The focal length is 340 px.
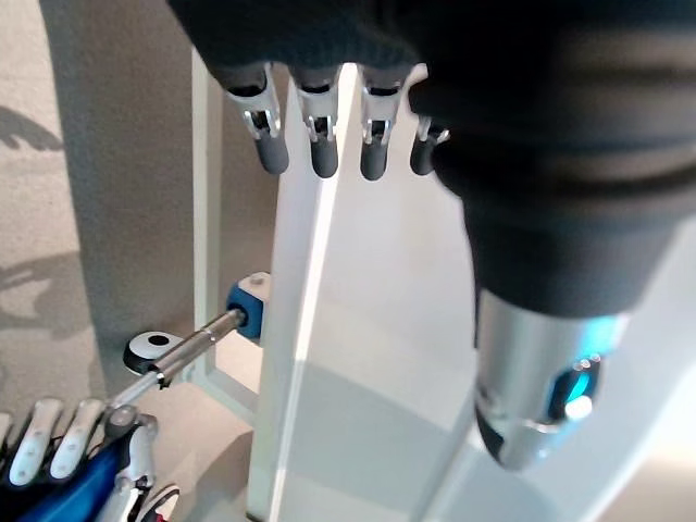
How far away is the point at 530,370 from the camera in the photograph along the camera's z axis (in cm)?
6.4

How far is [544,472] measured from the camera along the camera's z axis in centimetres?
18.5

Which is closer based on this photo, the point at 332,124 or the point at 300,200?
the point at 332,124

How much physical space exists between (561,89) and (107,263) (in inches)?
24.29

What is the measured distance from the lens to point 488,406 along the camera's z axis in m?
0.075

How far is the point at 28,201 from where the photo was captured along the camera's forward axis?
16.13 inches

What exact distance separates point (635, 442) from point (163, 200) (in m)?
0.625

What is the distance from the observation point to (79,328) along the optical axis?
51.2cm

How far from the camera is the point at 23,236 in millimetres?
418

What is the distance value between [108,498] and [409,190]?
0.706 feet

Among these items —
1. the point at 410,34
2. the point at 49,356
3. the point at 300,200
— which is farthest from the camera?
the point at 49,356

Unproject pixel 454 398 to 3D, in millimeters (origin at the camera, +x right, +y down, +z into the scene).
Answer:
(55, 67, 193)

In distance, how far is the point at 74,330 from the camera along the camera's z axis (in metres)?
0.506

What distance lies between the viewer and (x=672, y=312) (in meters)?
0.144

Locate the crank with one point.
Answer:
(179, 348)

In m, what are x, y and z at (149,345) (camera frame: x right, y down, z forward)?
(-0.358, 0.113, 0.590)

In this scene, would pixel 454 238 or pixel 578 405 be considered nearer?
pixel 578 405

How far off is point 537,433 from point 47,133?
1.836 feet
